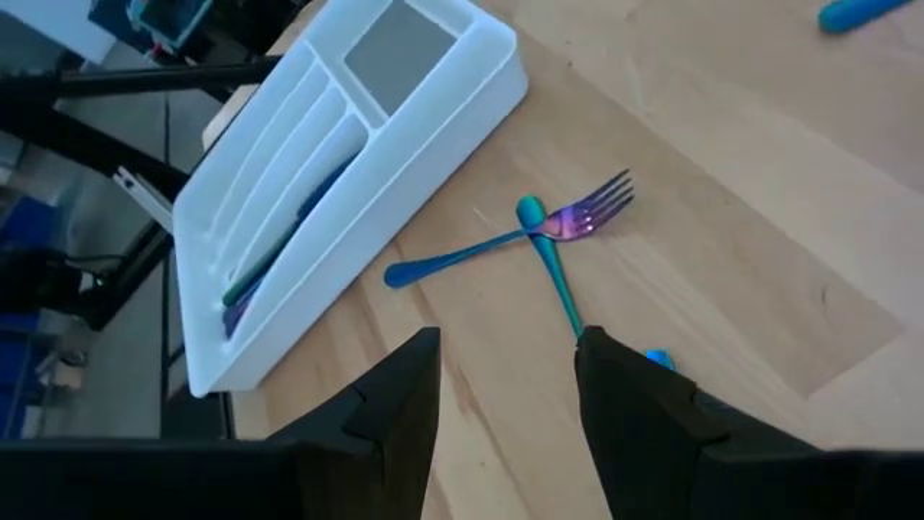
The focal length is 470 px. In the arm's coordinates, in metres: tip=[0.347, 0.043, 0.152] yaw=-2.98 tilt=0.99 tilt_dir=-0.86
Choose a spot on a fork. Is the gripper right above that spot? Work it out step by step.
Fork: pixel (556, 224)
Where the gripper would land: (690, 412)
Gap right in the picture ≈ -0.057 m
Gap up in the picture ≈ 0.118 m
Picture right, in the arm's axes = (cos(yaw), sin(yaw)) = (cos(-2.98), sin(-2.98)) = (-0.987, -0.161)
Picture up, in the arm's axes = (-sin(yaw), cos(yaw)) = (0.161, -0.987)
Move = gap right × picture right + gap up × picture up = -0.057 × (-0.987, -0.161) + 0.118 × (0.161, -0.987) = (0.075, -0.107) m
Target = tip + move = (0.347, 0.043) + (0.075, -0.107) = (0.422, -0.064) m
Length of the move = √(0.075² + (-0.107)²) = 0.131 m
Lined up (within 0.02 m)? 0.131 ≥ 0.02, so no
